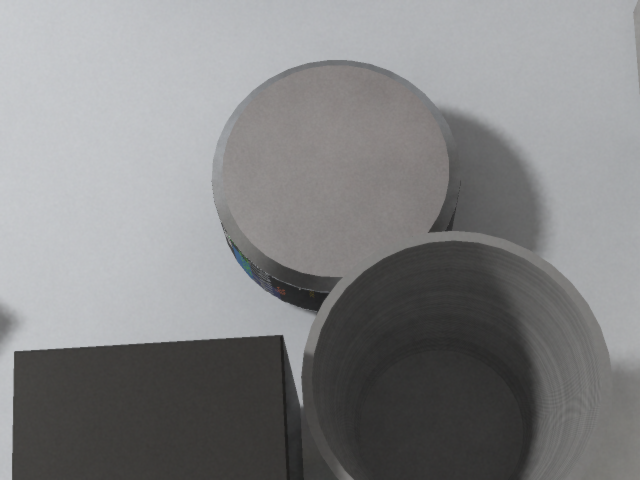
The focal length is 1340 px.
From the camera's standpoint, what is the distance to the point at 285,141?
18.04 inches

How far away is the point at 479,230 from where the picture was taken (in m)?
0.483

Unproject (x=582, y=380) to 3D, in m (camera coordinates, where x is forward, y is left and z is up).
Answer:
(0.394, -0.077, -0.041)

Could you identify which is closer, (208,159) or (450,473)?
(450,473)

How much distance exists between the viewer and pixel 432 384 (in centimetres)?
46.1

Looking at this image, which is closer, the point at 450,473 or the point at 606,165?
the point at 450,473

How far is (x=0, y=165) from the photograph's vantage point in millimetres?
497

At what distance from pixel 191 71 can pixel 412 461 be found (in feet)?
0.552

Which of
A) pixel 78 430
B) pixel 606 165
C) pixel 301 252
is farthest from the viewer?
pixel 606 165

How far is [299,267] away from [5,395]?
0.116 m

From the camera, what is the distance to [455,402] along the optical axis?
45.9cm

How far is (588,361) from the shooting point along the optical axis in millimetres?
388

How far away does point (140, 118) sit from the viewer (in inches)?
19.72

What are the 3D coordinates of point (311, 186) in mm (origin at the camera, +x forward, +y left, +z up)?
(453, 3, 18)

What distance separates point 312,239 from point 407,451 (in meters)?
0.079

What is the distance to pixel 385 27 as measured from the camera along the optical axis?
509mm

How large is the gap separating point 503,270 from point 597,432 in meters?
0.057
